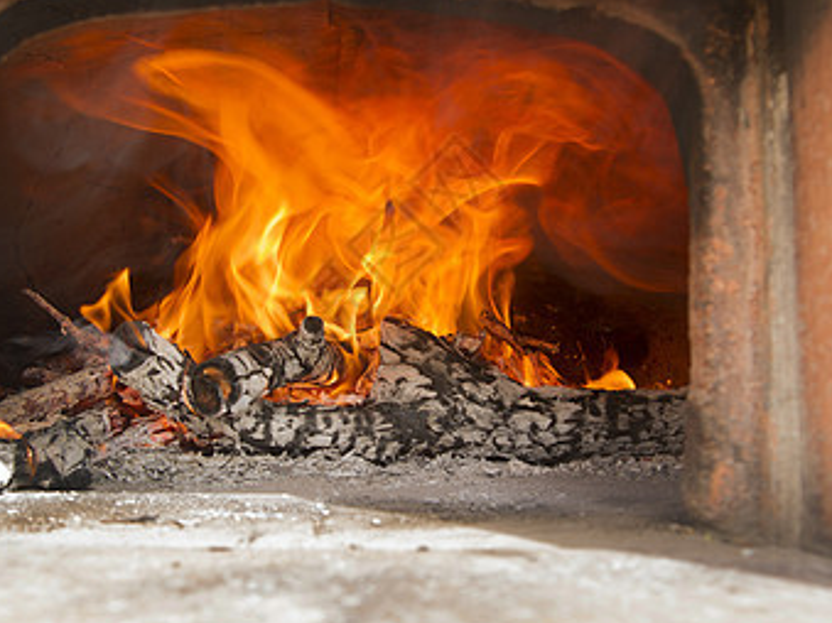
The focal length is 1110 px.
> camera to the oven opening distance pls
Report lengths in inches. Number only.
30.6
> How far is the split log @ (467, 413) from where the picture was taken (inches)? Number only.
27.2
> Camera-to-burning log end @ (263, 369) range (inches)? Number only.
26.7
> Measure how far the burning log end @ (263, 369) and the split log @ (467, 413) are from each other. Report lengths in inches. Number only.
5.1
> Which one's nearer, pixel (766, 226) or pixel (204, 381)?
pixel (766, 226)
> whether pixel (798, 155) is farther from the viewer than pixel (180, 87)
no
